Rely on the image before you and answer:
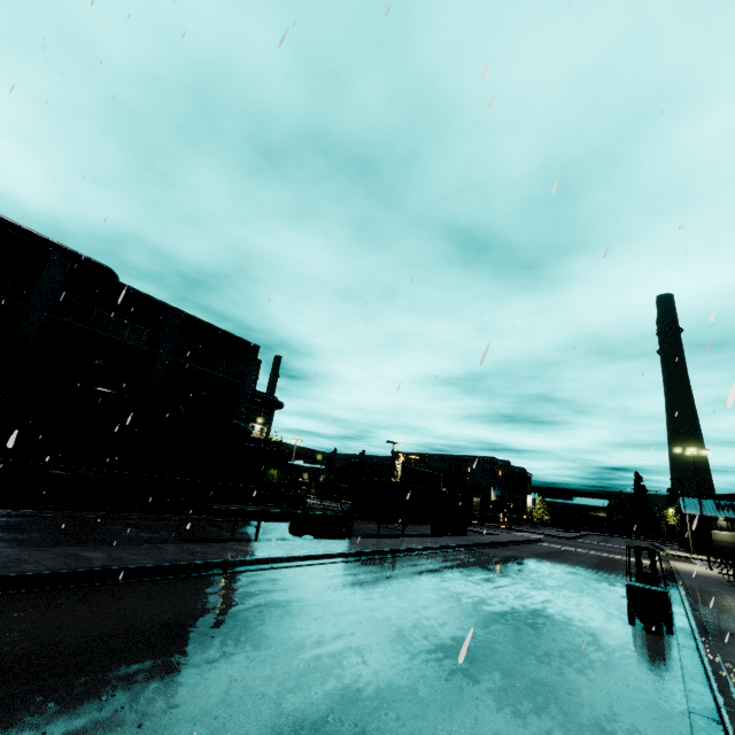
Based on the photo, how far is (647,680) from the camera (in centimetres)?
728

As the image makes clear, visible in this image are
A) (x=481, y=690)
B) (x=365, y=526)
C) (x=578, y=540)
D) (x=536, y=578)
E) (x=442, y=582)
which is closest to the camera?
(x=481, y=690)

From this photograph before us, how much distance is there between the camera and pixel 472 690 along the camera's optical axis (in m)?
5.96

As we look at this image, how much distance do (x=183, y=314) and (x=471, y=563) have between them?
28.1 meters

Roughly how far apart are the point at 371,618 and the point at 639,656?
6.30m

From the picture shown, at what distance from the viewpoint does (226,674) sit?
5.47 m

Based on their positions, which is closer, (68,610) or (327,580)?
(68,610)

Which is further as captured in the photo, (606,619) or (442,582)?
(442,582)

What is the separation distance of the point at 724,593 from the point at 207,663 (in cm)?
2515

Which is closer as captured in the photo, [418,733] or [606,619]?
[418,733]

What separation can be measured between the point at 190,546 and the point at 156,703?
9.29 meters

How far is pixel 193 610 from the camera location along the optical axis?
7805 millimetres

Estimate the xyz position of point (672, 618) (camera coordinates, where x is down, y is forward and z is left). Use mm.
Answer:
(7980, 11688, -9697)

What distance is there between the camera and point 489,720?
5.18 metres

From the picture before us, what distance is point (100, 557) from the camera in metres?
9.92

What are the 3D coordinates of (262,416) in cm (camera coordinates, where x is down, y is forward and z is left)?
(742, 5584, 1597)

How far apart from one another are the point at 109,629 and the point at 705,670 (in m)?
11.8

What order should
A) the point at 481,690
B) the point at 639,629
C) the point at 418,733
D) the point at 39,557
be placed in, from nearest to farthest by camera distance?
the point at 418,733 → the point at 481,690 → the point at 39,557 → the point at 639,629

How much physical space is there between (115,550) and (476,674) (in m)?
10.4

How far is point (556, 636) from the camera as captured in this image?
30.2ft

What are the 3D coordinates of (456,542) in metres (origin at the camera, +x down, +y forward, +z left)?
(12.37, 25.95, -6.29)

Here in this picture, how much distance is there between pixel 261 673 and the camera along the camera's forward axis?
5633 millimetres

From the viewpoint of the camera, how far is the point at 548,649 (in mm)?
8258
